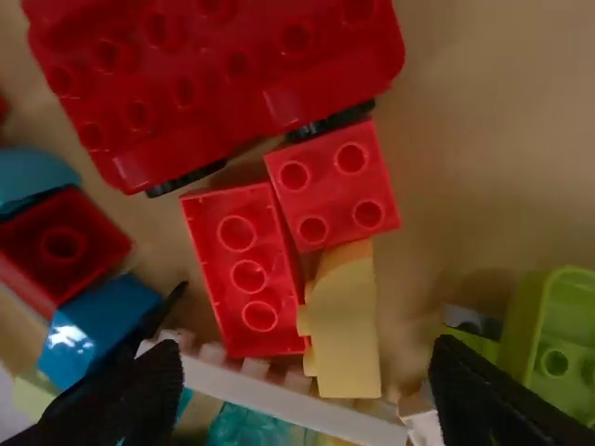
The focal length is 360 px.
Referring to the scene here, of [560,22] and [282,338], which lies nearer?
[560,22]

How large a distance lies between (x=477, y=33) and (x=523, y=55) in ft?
0.05

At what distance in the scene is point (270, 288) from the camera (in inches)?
4.89

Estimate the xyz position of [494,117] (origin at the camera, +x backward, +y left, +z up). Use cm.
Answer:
(-11.1, -5.8, 3.4)

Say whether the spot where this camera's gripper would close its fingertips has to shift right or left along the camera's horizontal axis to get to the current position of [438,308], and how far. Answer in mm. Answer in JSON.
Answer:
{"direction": "right", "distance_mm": 50}

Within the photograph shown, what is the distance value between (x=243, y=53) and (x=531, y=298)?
108mm

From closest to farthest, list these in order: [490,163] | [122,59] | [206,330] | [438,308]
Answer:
[122,59]
[490,163]
[438,308]
[206,330]

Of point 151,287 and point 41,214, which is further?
point 151,287

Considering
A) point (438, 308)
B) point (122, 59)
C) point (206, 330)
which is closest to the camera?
point (122, 59)

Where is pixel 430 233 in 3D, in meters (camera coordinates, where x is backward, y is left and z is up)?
(-0.127, -0.044, -0.003)

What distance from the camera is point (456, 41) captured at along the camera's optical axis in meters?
0.11

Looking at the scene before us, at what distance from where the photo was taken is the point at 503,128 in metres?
0.11

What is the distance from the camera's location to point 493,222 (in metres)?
0.12

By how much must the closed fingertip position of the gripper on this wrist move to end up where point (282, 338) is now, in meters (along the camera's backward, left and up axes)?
(-0.036, 0.009, -0.006)

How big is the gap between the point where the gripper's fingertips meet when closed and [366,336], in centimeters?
2.4

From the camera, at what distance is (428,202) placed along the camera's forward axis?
0.406 feet

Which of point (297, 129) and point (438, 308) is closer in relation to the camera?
point (297, 129)

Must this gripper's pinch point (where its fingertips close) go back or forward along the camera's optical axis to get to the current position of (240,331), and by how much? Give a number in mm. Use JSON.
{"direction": "forward", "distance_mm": 38}

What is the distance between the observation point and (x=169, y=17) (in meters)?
0.09

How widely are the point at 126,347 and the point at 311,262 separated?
3.00 inches

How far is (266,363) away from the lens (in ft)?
0.44

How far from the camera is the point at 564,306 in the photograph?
0.375ft

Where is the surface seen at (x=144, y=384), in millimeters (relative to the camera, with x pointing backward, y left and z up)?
(-73, 33, -32)

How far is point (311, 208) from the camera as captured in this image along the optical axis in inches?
4.09

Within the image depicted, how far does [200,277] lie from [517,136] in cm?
12.6

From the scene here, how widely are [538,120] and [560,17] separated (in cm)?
2.7

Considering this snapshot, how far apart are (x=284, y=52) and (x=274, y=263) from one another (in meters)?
0.06
